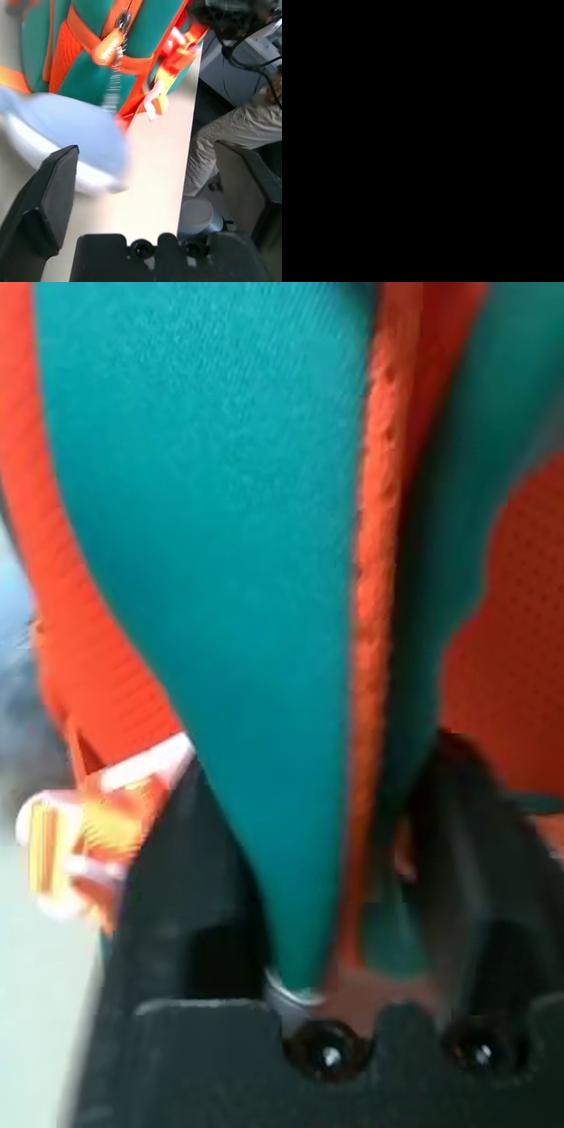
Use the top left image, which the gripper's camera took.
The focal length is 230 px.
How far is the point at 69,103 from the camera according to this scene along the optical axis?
0.566 ft

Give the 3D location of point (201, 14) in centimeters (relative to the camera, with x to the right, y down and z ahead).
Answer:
(6.0, -12.6, 23.3)

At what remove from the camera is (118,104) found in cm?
20.2

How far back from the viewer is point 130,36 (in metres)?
0.16

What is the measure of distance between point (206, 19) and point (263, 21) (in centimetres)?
6.5

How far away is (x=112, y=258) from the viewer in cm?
6.4

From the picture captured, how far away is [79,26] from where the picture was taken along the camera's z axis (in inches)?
6.36

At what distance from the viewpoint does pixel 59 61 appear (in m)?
0.19

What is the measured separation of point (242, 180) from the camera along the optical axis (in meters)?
0.10

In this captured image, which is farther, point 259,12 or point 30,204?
point 259,12

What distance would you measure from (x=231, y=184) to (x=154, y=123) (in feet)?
0.74

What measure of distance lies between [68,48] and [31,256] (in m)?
0.15

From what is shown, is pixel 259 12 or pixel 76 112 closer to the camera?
pixel 76 112

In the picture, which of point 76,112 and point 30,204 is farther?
point 76,112

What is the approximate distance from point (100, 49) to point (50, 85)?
0.08 meters

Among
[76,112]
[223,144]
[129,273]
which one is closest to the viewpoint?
[129,273]

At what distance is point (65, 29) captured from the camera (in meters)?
0.17

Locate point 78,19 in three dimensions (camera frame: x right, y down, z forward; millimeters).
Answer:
(-43, -85, 160)

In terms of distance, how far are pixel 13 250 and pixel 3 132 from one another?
157 millimetres

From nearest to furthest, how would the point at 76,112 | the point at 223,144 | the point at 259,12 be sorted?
the point at 223,144
the point at 76,112
the point at 259,12

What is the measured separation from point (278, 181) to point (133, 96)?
0.15 m

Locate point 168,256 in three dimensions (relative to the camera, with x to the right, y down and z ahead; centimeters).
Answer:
(0.8, 3.3, 6.6)

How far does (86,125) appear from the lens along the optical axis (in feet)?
0.57
